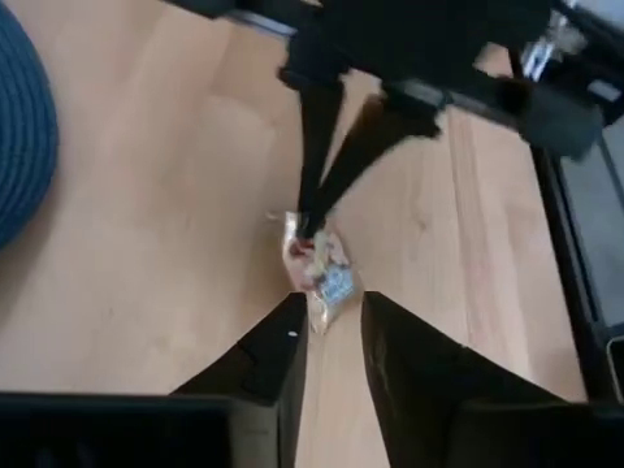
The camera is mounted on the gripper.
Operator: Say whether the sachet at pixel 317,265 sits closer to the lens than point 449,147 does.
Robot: yep
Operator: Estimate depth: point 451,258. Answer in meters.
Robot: Somewhere near 0.288 m.
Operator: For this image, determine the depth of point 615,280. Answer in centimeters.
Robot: 178.8 cm.
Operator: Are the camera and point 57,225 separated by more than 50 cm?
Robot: nope
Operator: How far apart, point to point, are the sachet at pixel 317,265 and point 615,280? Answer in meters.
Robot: approx 2.003 m
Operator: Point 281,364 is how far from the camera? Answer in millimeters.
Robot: Roughly 67 mm.
